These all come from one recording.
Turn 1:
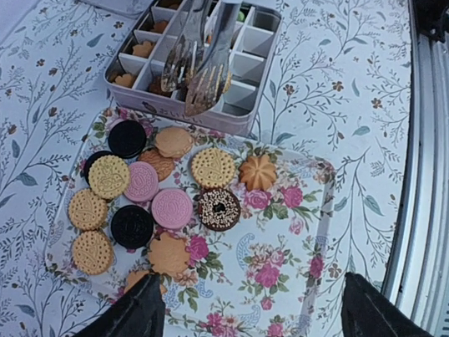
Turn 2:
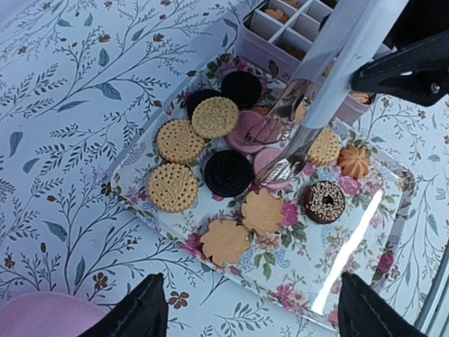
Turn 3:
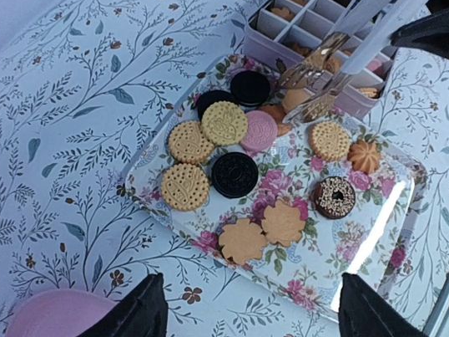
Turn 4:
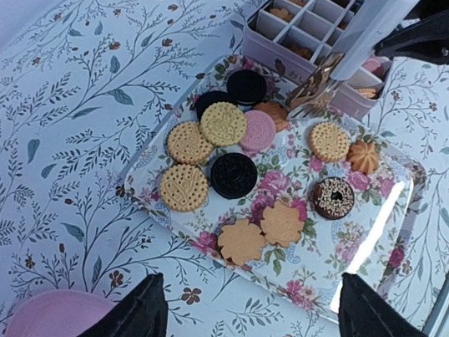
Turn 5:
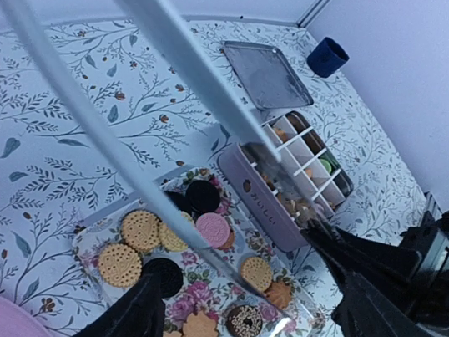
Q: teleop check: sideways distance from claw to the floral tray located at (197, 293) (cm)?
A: The left/right displacement of the floral tray located at (197, 293) relative to the tool tip is 6.4 centimetres to the left.
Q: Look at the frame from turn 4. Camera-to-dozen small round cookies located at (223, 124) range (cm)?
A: The estimated depth of the dozen small round cookies located at (223, 124) from the camera is 29.0 centimetres.
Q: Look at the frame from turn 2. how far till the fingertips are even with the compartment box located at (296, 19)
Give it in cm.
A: Counting only the direction the gripper points, the compartment box located at (296, 19) is ahead of the jaw tips by 31.3 centimetres.
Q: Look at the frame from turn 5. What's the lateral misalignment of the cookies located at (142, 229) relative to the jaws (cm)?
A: The side offset from the fingertips to the cookies located at (142, 229) works out to 12.2 centimetres to the left.
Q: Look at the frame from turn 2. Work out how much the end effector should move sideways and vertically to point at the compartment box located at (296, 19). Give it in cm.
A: The sideways and vertical offset from the gripper's axis to the compartment box located at (296, 19) is 5.6 centimetres to the right and 8.8 centimetres up.
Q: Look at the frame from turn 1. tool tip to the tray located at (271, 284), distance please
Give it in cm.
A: From the end effector fingertips to the tray located at (271, 284) it is 20.3 centimetres.
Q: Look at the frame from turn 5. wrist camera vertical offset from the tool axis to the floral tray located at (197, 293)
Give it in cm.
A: In the wrist view, the vertical jog that puts the tool tip in line with the floral tray located at (197, 293) is 19.3 centimetres down.
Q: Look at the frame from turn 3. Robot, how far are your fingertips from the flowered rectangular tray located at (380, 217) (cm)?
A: Measured from the fingertips, the flowered rectangular tray located at (380, 217) is 24.6 centimetres away.
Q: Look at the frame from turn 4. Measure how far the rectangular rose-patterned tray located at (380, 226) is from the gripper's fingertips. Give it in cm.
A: The gap between the jaw tips and the rectangular rose-patterned tray located at (380, 226) is about 24.5 centimetres.
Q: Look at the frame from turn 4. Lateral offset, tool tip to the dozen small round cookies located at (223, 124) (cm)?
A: The horizontal offset in the image from the tool tip to the dozen small round cookies located at (223, 124) is 3.1 centimetres to the left.
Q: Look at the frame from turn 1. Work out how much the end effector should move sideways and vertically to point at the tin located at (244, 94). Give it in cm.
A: You point straight at the tin located at (244, 94) after moving 1.1 centimetres to the left and 0.3 centimetres up.
